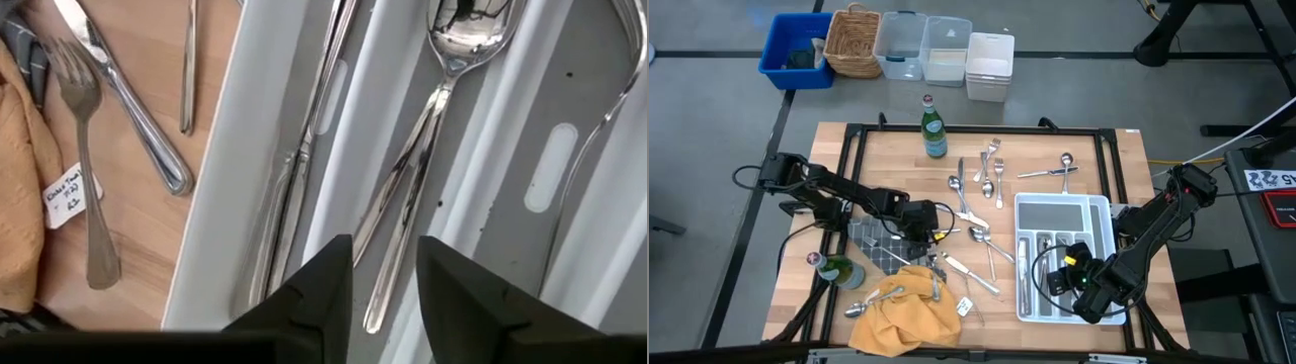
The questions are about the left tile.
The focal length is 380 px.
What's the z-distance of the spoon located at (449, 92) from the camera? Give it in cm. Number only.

19.2

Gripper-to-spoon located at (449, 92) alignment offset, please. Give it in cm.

3.9 to the right / 3.2 up

